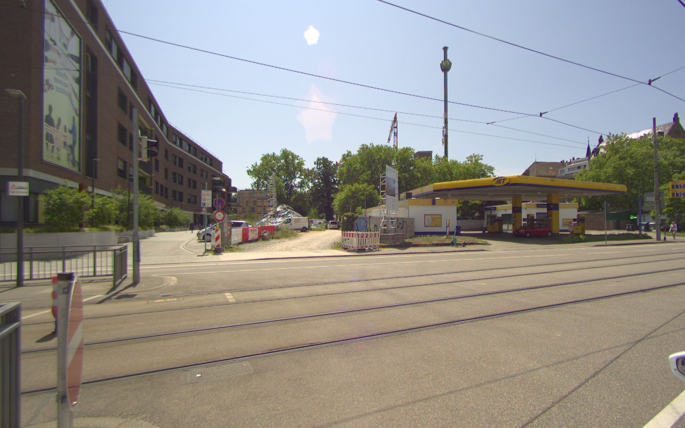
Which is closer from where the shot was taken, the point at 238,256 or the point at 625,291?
the point at 625,291

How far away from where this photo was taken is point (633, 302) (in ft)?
21.6

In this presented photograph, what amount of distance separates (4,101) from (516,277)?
73.7 feet

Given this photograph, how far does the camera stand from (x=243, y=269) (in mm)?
11414

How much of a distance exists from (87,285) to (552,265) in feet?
46.3

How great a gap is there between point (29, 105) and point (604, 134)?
8820 cm

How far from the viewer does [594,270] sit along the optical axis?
10972 millimetres

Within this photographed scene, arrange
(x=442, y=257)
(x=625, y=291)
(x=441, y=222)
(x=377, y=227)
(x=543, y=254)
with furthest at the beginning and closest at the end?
(x=441, y=222), (x=377, y=227), (x=543, y=254), (x=442, y=257), (x=625, y=291)

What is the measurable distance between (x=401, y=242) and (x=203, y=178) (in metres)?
64.6

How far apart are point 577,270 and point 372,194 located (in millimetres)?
55650

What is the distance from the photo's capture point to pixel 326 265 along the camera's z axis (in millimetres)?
12195

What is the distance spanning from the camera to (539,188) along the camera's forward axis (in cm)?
3850

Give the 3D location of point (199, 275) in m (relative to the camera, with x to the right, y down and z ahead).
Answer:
(-4.16, 1.74, 10.30)

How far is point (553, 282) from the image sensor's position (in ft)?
29.3

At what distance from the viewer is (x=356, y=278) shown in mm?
9873

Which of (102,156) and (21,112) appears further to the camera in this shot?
(102,156)

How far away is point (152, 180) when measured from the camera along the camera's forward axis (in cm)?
4579

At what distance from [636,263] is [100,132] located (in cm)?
3281

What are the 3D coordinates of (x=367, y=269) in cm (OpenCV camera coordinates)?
(84, 176, 1156)

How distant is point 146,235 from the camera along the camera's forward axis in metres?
30.4

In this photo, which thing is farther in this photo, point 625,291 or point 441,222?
point 441,222

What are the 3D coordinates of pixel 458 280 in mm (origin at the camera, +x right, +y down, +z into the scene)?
(3098, 1700, 9364)

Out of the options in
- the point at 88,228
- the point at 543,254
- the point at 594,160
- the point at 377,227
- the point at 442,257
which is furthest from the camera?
the point at 594,160
